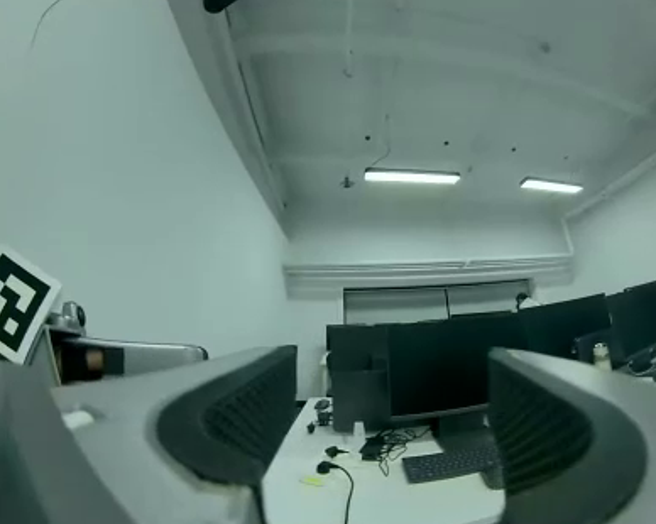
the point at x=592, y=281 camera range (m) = 3.08
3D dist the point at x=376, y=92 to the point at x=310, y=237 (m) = 2.40
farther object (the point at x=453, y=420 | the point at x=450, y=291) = point at x=450, y=291
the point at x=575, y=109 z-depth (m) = 1.86
